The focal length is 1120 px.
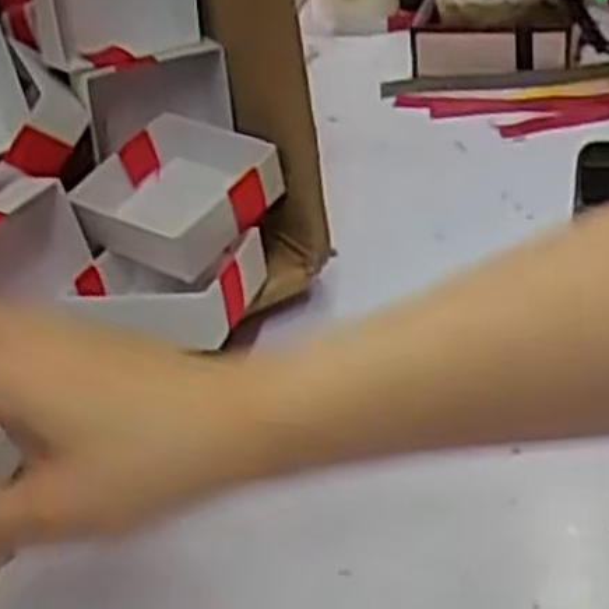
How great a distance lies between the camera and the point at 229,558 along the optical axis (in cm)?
40.5

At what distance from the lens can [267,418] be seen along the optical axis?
310mm

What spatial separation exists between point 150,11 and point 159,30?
1.0 centimetres

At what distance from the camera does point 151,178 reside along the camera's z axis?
54.5cm

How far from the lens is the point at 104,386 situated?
0.313m

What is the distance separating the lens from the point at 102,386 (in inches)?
12.32

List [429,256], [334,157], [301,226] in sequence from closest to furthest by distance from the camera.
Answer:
[301,226]
[429,256]
[334,157]

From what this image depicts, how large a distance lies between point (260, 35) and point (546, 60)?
269 millimetres

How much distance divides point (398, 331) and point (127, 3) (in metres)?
0.279

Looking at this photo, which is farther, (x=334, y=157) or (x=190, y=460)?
(x=334, y=157)

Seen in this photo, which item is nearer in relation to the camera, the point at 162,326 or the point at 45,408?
the point at 45,408

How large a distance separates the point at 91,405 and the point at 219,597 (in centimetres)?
11.7

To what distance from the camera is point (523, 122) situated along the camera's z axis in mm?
685

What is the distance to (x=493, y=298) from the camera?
0.300 m

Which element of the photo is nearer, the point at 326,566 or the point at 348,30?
the point at 326,566

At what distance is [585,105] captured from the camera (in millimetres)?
693

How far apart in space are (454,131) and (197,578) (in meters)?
0.371

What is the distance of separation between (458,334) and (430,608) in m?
0.135

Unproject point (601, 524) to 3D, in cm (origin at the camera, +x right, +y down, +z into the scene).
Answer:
(10.8, 8.0, 40.9)

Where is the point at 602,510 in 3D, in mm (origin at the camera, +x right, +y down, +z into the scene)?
(109, 75, 412)

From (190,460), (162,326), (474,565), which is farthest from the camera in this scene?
(162,326)

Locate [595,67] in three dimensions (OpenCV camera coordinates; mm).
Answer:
(181, -147, 715)

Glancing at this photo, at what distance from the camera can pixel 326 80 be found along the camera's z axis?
2.437 feet
